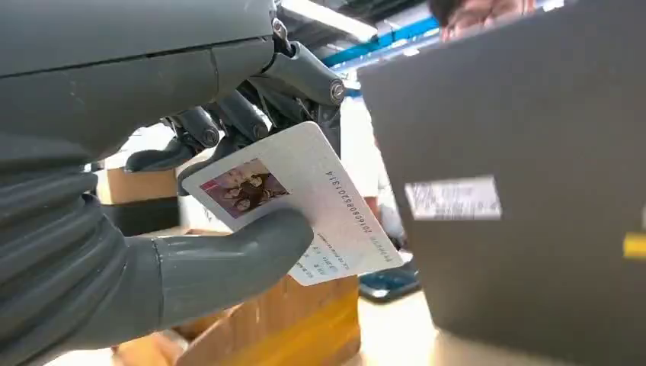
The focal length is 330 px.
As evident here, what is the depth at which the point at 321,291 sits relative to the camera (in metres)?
0.27

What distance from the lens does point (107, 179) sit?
1.03 meters

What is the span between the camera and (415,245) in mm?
269

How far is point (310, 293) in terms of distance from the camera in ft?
0.85

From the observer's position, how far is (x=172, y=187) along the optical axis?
114.3cm
